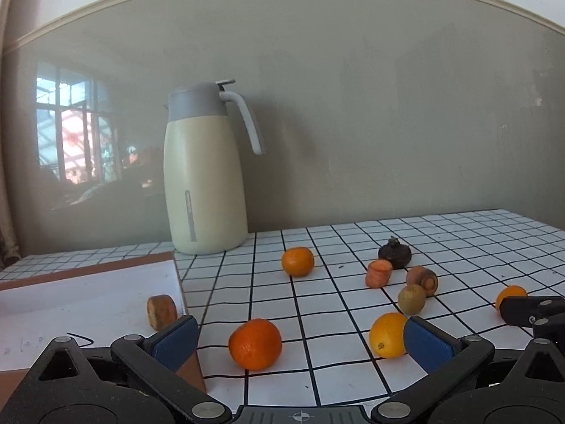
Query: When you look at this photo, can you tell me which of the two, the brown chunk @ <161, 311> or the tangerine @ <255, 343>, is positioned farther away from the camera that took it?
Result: brown chunk
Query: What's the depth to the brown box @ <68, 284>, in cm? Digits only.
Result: 31.1
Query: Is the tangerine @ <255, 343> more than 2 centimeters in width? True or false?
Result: True.
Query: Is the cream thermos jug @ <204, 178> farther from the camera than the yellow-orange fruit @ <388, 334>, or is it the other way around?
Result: cream thermos jug
